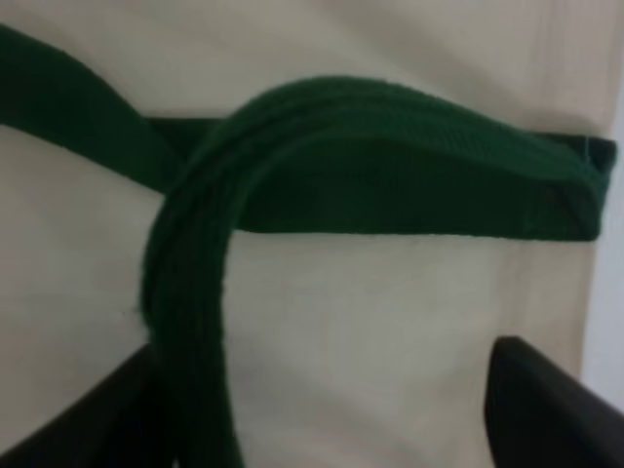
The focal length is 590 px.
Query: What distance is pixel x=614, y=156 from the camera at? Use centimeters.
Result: 31.3 centimeters.
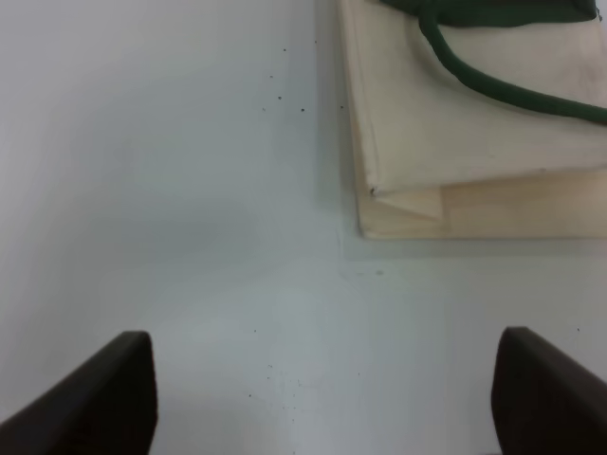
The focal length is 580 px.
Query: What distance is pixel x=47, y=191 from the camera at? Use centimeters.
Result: 43.6 centimeters.
